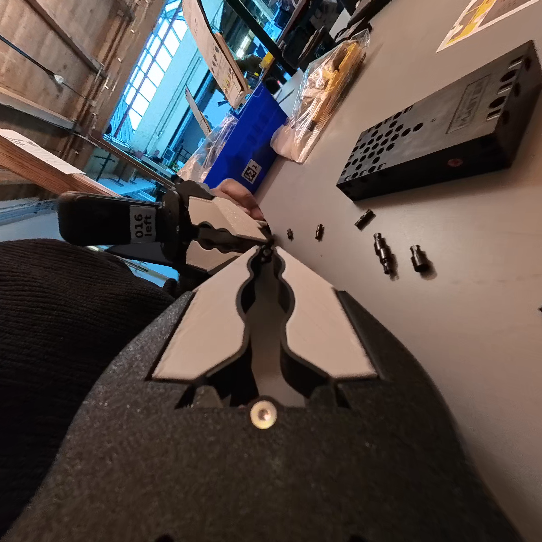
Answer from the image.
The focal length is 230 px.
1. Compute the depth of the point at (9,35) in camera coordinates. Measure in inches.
111.6 inches.
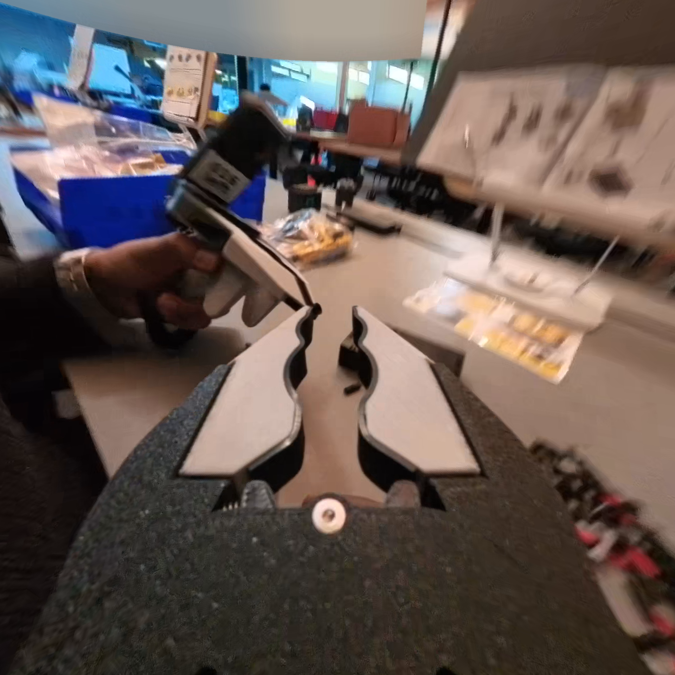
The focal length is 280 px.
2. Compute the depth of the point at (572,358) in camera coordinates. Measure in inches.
12.5 inches.
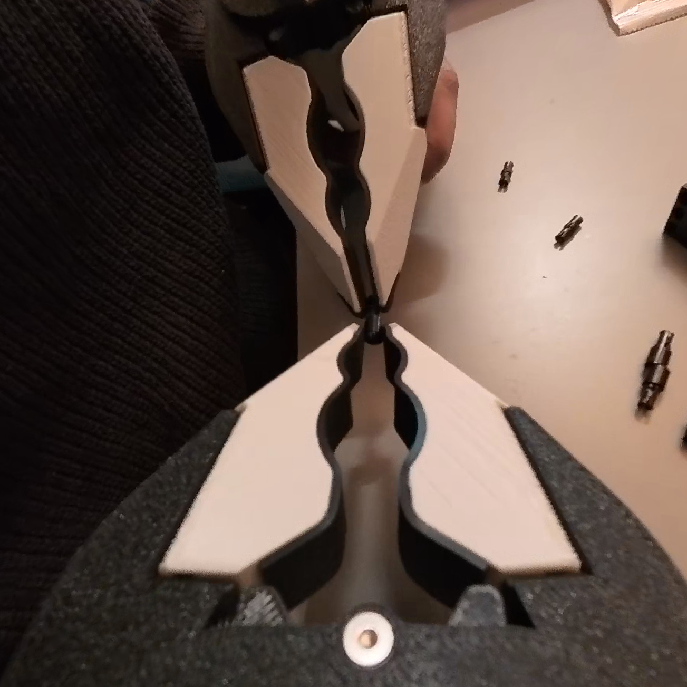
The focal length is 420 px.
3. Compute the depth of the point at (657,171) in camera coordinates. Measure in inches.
8.1 inches.
